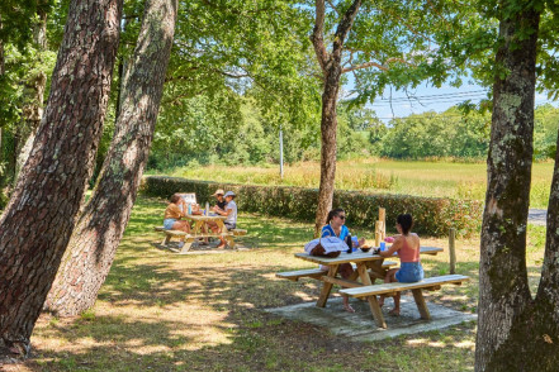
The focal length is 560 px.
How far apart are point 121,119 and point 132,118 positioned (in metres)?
0.15

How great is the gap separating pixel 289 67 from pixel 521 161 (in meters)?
12.7

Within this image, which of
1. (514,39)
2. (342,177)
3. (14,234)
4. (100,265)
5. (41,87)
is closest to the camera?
(514,39)

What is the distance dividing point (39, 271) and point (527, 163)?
172 inches

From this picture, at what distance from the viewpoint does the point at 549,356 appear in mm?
4360

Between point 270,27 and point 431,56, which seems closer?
point 431,56

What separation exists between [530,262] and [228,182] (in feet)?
55.4

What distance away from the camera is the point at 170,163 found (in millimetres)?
52363

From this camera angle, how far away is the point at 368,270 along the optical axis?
799 cm

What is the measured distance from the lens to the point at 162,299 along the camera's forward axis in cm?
833

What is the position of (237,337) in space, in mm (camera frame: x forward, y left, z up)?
(6540, 474, -1735)

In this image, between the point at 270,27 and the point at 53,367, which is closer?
the point at 53,367

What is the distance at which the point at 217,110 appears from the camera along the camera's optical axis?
21237 mm

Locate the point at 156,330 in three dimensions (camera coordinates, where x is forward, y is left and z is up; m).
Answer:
(6.68, 1.43, -1.69)

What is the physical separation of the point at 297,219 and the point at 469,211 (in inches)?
300

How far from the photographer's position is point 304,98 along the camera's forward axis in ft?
55.9

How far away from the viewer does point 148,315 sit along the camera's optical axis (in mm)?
7353

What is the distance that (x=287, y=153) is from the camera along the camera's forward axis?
62.7 metres

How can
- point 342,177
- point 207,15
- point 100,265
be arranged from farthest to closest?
point 342,177
point 207,15
point 100,265

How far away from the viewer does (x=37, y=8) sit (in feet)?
25.9

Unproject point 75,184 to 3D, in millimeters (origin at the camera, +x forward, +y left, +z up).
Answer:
(5181, 1867, 26)

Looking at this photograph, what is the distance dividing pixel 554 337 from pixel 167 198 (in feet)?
84.6
